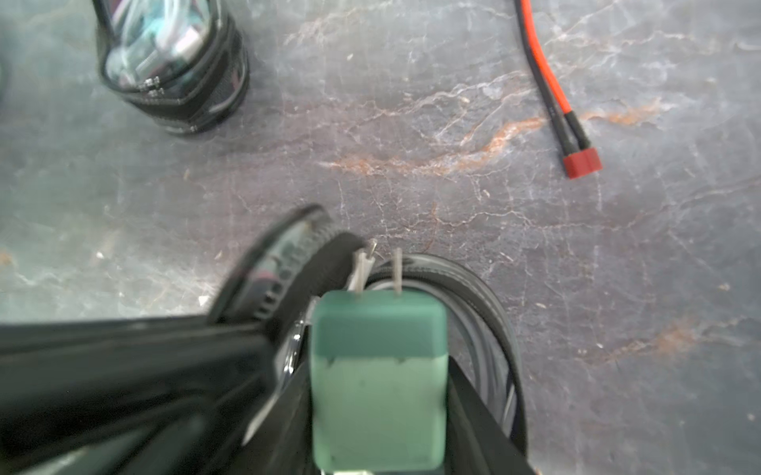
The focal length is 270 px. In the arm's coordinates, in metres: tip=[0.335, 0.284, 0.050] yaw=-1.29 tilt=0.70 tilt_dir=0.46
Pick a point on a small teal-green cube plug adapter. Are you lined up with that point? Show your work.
Small teal-green cube plug adapter: at (378, 411)
Going straight down, the gripper lands at: (375, 381)
Offset right in the image ≈ 0.004 m
Offset up in the image ≈ -0.001 m
Image right, in the arm's axes = (cos(yaw), sin(yaw)) = (cos(-1.29), sin(-1.29)) = (0.277, -0.961)
Image up, in the arm's axes = (-sin(yaw), cos(yaw)) = (0.961, 0.277)
Move = offset right * image right + offset up * image up = 0.004 * (0.277, -0.961) + (-0.001) * (0.961, 0.277) = (0.000, -0.004) m
New position = tip + move = (0.335, 0.284) + (0.000, -0.004) = (0.335, 0.280) m
Length of the move = sqrt(0.000^2 + (-0.004)^2) = 0.004 m
Lined up (within 0.02 m)? 0.004 < 0.02, so yes
